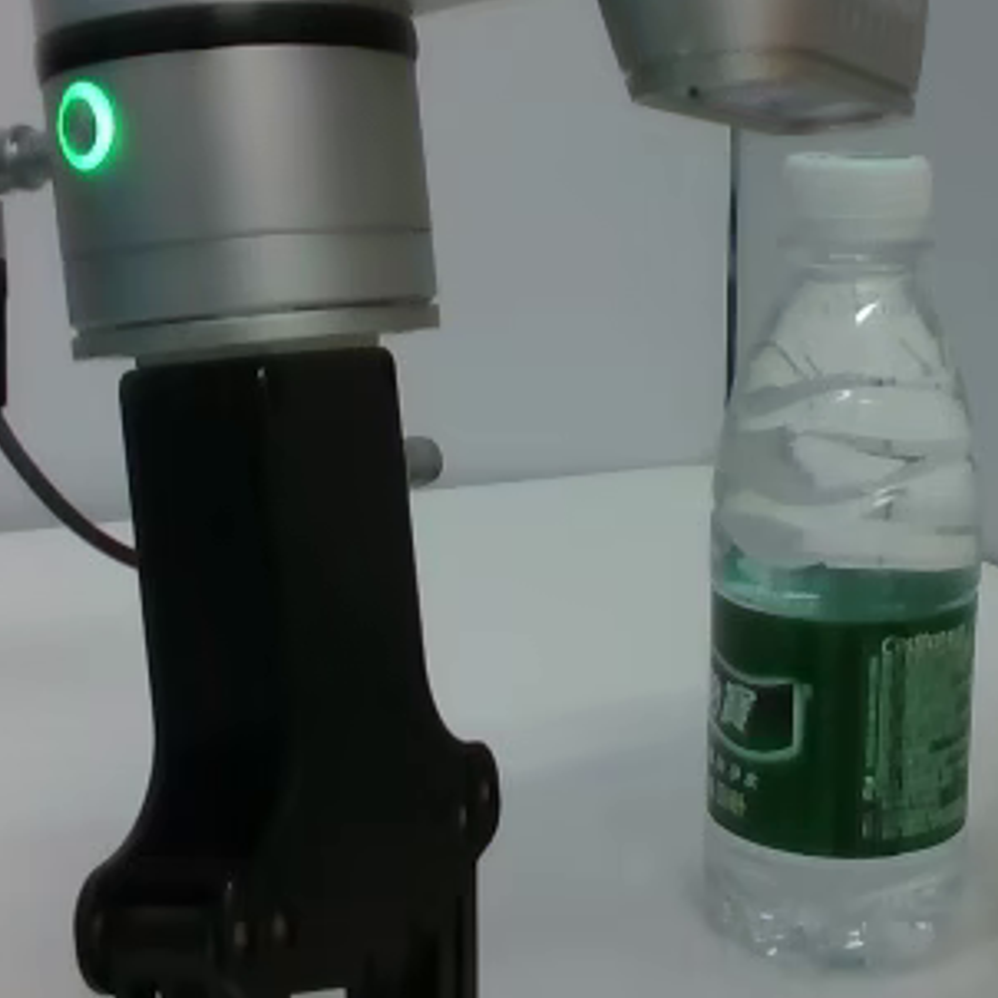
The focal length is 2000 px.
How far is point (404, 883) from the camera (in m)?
0.283
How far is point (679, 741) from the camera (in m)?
0.586
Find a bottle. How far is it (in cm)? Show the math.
Location: (841, 477)
Endpoints: (839, 963), (852, 157)
Size in the image = √((852 - 839)² + (963 - 157)²) = 806 px
Physical size ≈ 17.6 cm
Distance = focal length × physical size / size in the image = 2000 × 17.6 / 806 = 43.7 cm
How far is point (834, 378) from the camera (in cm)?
41.9
